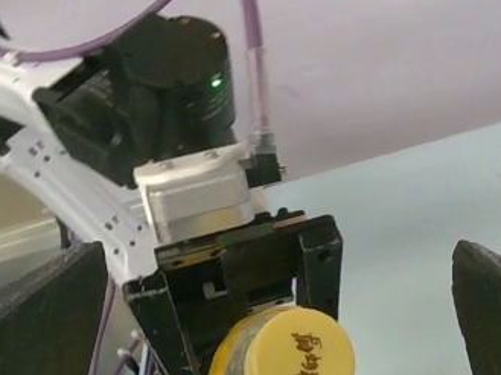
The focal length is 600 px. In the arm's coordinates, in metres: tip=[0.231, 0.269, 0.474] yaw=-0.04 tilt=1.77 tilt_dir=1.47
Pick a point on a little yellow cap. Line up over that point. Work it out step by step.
Little yellow cap: at (303, 374)
Where the gripper would land: (314, 338)
Offset right in the picture ≈ -0.005 m
Offset up in the picture ≈ -0.007 m
Picture right, in the arm's axes = (cos(yaw), sin(yaw)) = (cos(-0.04), sin(-0.04)) = (0.999, -0.040)
Picture up, in the arm's axes = (-sin(yaw), cos(yaw)) = (0.040, 0.999)
Move = offset right · picture right + offset up · picture up = -0.005 · (0.999, -0.040) + (-0.007) · (0.040, 0.999) = (-0.005, -0.007) m
Goal = tip + move = (0.231, 0.269) + (-0.005, -0.007) = (0.226, 0.262) m
Length of the move = √((-0.005)² + (-0.007)²) = 0.009 m
Lined up before moving (within 0.02 m)? 0.009 < 0.02, so yes
